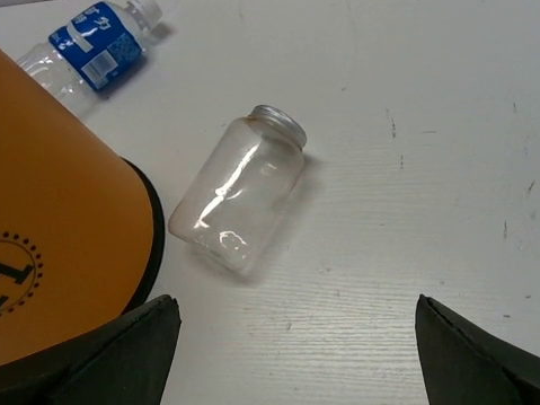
Counting pixel rows from the top of the image, which of the small bottle at (228, 212) or the blue tag at (95, 42) has the higher row index? Format: JSON

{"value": "the small bottle"}

If the wrist camera rolled 180 degrees about its lens axis, on which side of the small bottle at (228, 212) would the blue tag at (95, 42) appear, left or right? Format: JSON

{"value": "right"}

